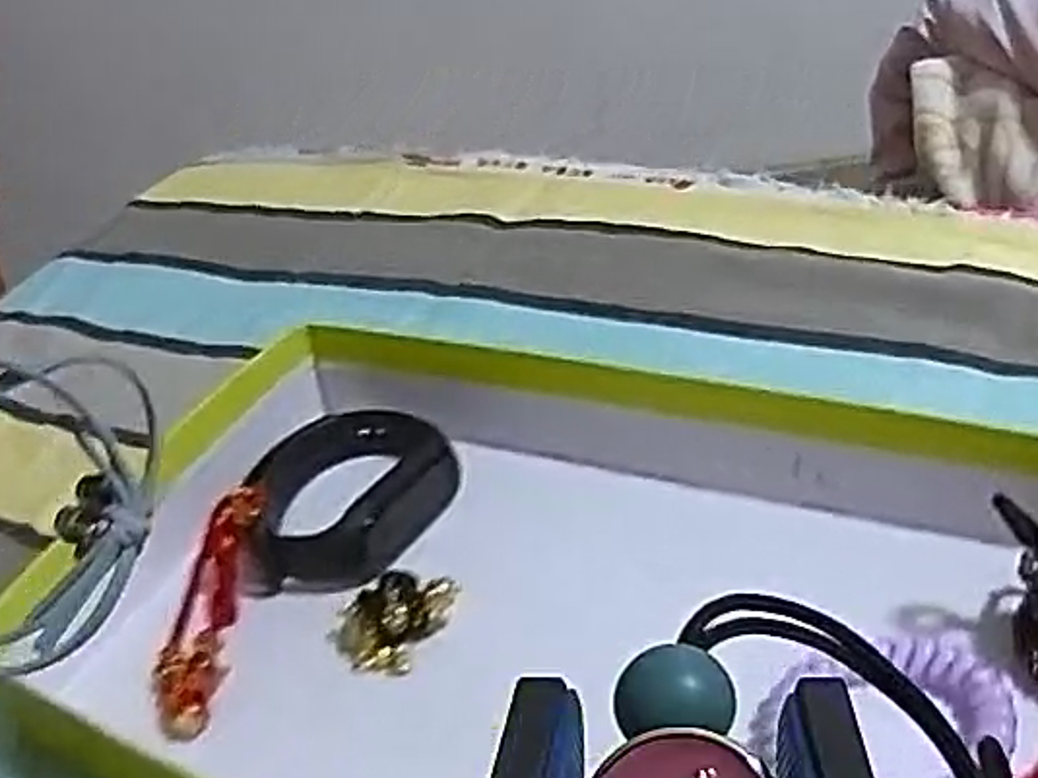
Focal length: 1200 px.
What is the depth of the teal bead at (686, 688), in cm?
13.0
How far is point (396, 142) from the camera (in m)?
1.350
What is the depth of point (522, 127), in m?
1.370
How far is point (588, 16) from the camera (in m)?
1.303
